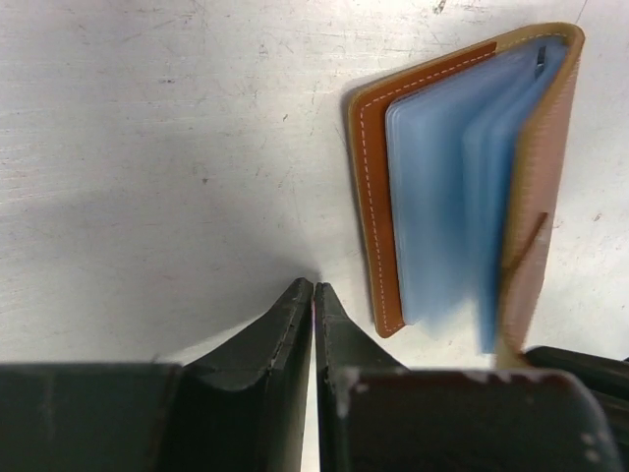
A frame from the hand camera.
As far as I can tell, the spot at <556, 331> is 29 centimeters from the camera.
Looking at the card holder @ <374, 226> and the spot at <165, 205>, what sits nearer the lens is the spot at <165, 205>.
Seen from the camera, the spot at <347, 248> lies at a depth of 15 centimeters.
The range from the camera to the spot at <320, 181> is 13 centimeters.
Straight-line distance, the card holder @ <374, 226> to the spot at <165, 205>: 7 centimeters.
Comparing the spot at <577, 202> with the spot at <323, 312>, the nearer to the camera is the spot at <323, 312>.
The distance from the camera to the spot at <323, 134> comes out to 12 centimeters.
